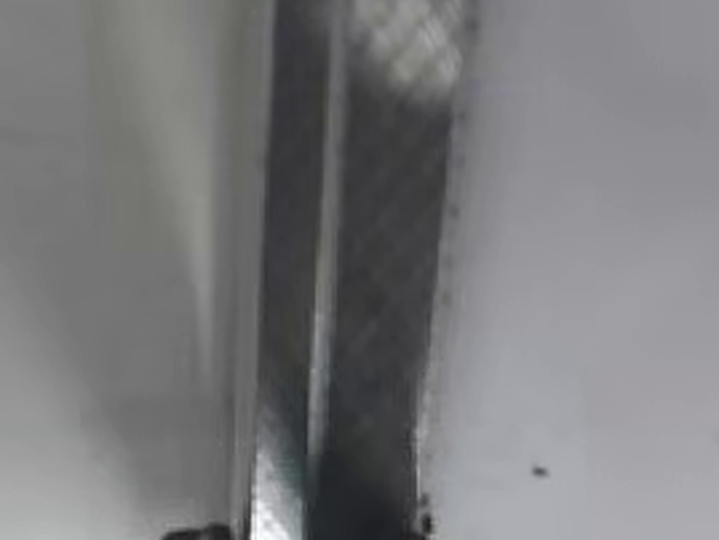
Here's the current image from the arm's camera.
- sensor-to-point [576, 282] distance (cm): 11.4
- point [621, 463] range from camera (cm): 12.1
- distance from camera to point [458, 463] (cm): 11.8
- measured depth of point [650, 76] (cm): 10.9
